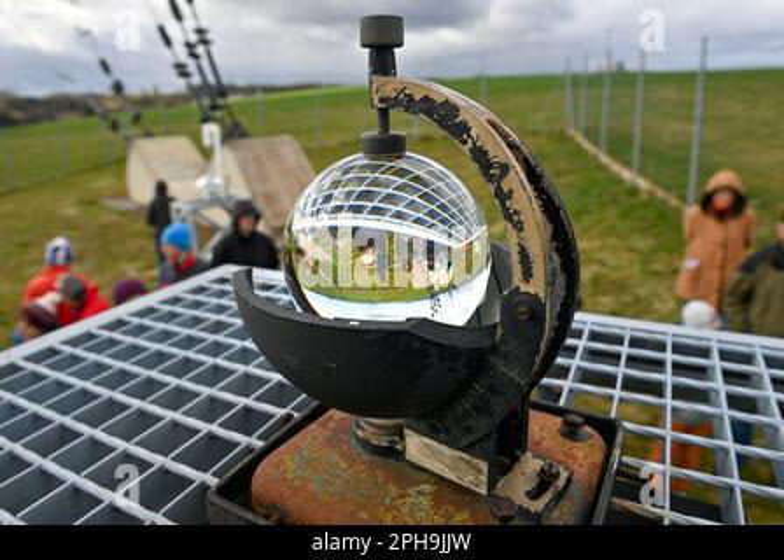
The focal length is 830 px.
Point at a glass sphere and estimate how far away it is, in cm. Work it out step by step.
Position in the image: (387, 242)
Edges: (284, 233), (489, 251)
Apparent size = sqrt((489 - 284)**2 + (251 - 233)**2) = 206 px
True size ~ 10.1 cm
Depth = focal length * true size / apparent size = 830 * 10.1 / 206 = 40.7 cm
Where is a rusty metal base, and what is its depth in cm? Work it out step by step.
Position in the image: (403, 487)
Edges: (252, 483), (599, 476)
Apparent size = sqrt((599 - 252)**2 + (483 - 476)**2) = 347 px
True size ~ 17.4 cm
Depth = focal length * true size / apparent size = 830 * 17.4 / 347 = 41.6 cm
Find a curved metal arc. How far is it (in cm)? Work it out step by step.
Position in the image: (511, 198)
Edges: (431, 83), (571, 317)
Apparent size = sqrt((571 - 431)**2 + (317 - 83)**2) = 273 px
True size ~ 12.6 cm
Depth = focal length * true size / apparent size = 830 * 12.6 / 273 = 38.3 cm
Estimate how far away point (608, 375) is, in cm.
53.4
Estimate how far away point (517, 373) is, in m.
0.392
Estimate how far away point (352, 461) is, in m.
0.427
